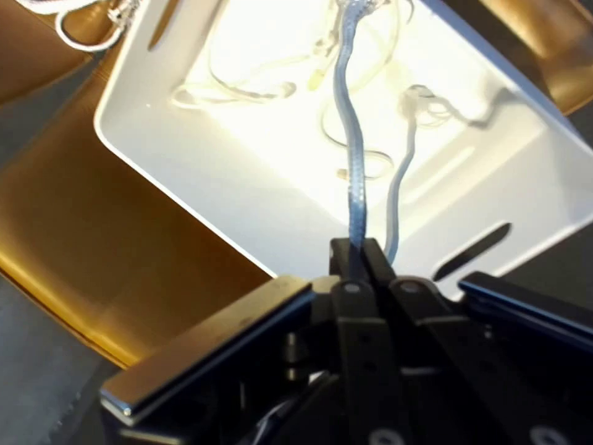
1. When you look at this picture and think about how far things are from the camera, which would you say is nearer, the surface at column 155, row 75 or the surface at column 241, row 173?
Going with the surface at column 155, row 75.
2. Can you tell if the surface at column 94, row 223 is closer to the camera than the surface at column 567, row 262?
yes
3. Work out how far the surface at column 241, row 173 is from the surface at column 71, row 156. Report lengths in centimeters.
It's about 19.7 centimetres.
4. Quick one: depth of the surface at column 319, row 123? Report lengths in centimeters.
Maybe 55.3 centimetres.
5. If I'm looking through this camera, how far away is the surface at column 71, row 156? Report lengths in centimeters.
Roughly 51.0 centimetres.
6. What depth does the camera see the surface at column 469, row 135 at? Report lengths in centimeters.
52.0 centimetres or so.
